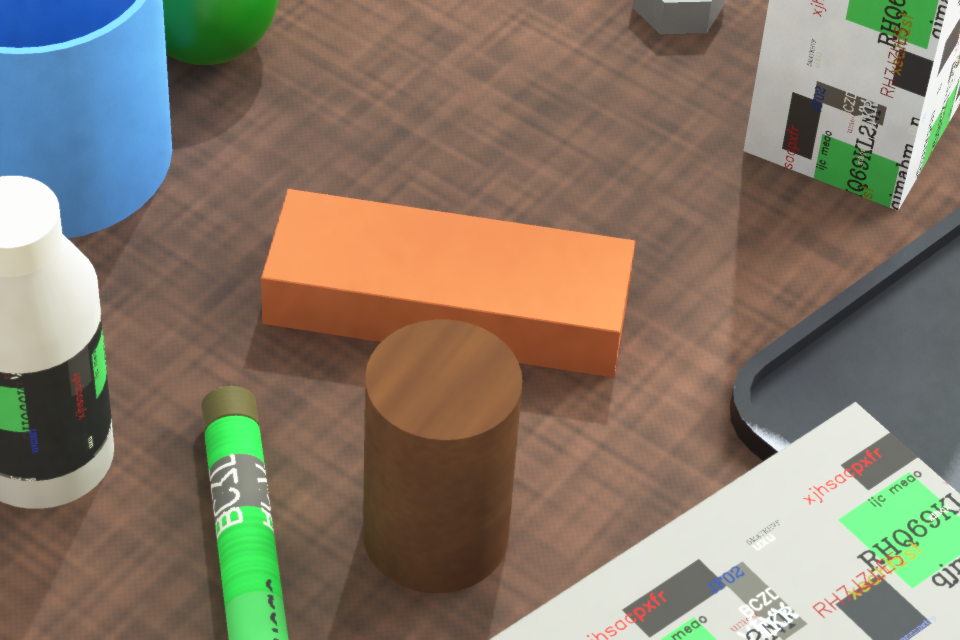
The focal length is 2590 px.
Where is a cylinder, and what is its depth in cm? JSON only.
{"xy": [439, 454], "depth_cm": 78.3}
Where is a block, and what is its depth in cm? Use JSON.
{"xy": [448, 276], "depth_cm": 89.6}
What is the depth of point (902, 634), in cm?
75.4
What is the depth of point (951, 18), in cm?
90.2
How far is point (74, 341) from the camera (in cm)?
80.2
